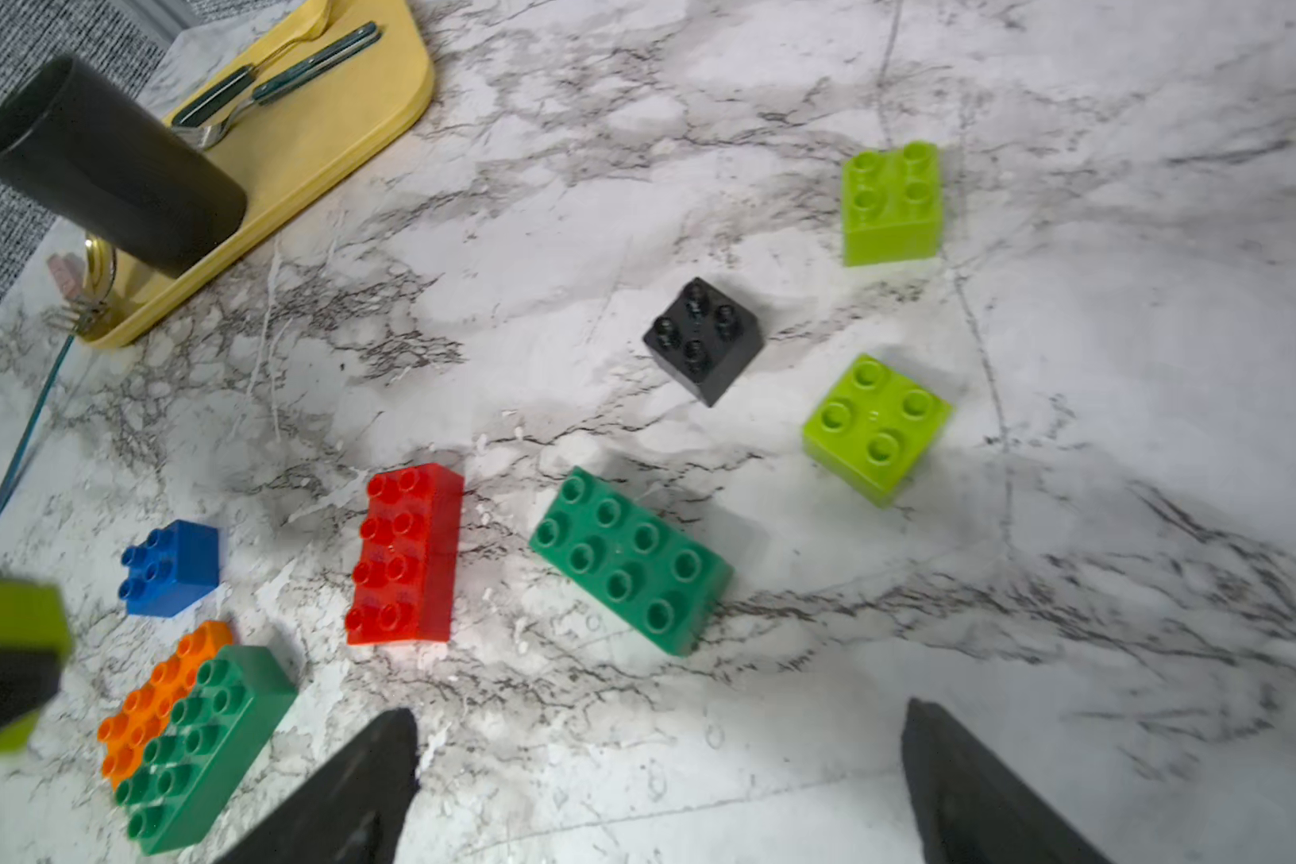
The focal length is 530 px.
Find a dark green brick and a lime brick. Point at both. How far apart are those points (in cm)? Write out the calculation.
Dark green brick: at (651, 573), depth ~ 17.0 cm
Lime brick: at (878, 418), depth ~ 16.3 cm
Offset across the image ~ 8.3 cm
Depth offset = 17.0 - 16.3 = 0.7 cm
Distance = sqrt(offset across the image**2 + depth offset**2) = sqrt(8.3**2 + 0.7**2) = 8.3 cm
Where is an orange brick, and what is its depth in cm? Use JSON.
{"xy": [137, 723], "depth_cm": 23.8}
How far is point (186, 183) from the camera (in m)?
0.345
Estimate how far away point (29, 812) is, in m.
0.253
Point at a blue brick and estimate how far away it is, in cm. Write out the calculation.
Pixel: (175, 564)
Edges: (168, 526), (168, 616)
Size in pixels = 616 - 526 = 90 px
Actual size ~ 4.1 cm
Distance = focal length * actual size / size in pixels = 530 * 4.1 / 90 = 24.1 cm
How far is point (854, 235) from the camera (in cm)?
19.1
